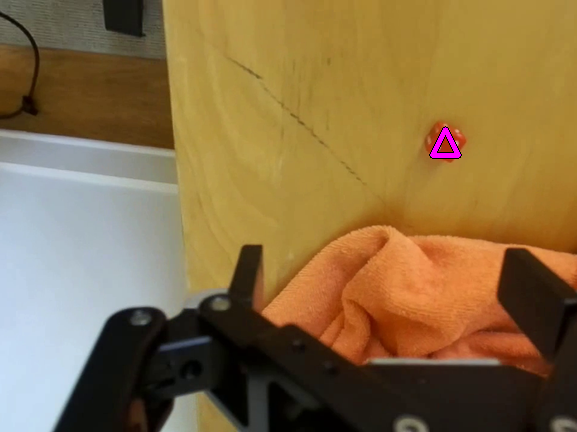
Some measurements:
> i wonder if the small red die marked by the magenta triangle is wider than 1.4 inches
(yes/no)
no
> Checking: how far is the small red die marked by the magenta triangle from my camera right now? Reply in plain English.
In this image, the depth of the small red die marked by the magenta triangle is roughly 9.4 inches.
